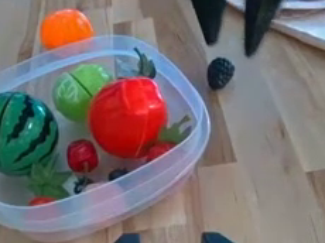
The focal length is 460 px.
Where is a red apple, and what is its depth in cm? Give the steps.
Location: (127, 115)
Edges: (101, 146), (156, 83)
Apparent size = √((156 − 101)² + (146 − 83)²) = 84 px
True size ≈ 5.7 cm
Depth = focal length × true size ÷ apparent size = 460 × 5.7 ÷ 84 = 31.2 cm
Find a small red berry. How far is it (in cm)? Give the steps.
Location: (82, 154)
Edges: (76, 140), (87, 172)
Apparent size = √((87 − 76)² + (172 − 140)²) = 34 px
True size ≈ 2.4 cm
Depth = focal length × true size ÷ apparent size = 460 × 2.4 ÷ 34 = 32.5 cm
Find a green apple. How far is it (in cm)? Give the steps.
Location: (82, 86)
Edges: (65, 115), (92, 64)
Apparent size = √((92 − 65)² + (115 − 64)²) = 58 px
True size ≈ 4.4 cm
Depth = focal length × true size ÷ apparent size = 460 × 4.4 ÷ 58 = 34.9 cm
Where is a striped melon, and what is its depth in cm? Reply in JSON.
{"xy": [16, 127], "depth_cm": 30.3}
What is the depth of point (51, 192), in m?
0.316
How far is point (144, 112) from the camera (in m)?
0.305
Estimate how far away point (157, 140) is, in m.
0.320
